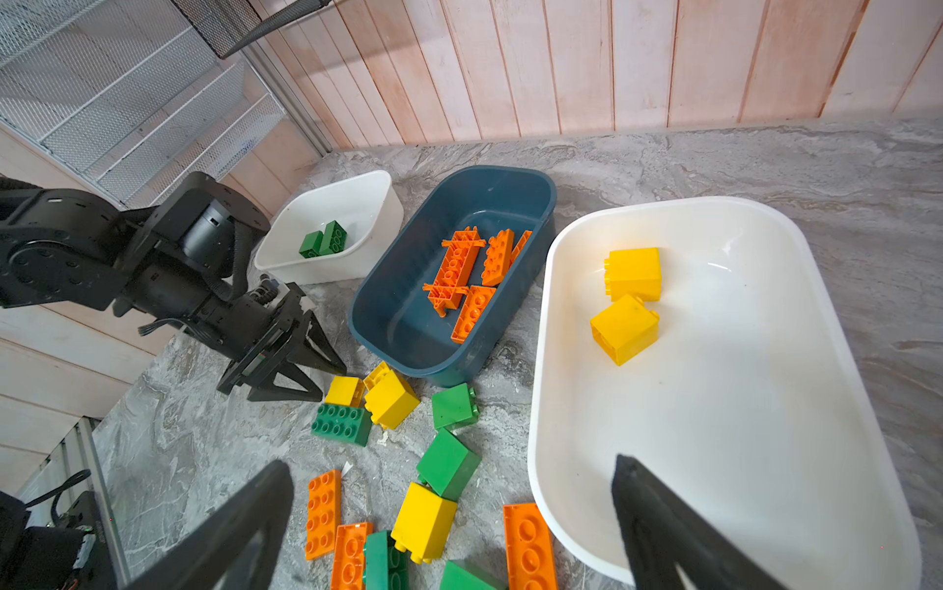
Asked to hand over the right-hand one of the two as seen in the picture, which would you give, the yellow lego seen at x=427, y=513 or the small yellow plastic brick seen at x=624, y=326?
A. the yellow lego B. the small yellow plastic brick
B. the small yellow plastic brick
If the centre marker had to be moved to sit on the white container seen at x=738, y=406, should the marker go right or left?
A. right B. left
A. right
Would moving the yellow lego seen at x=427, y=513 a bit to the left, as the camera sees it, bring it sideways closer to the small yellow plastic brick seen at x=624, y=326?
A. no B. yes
A. no
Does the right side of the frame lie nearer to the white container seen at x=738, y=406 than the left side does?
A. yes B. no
A. yes
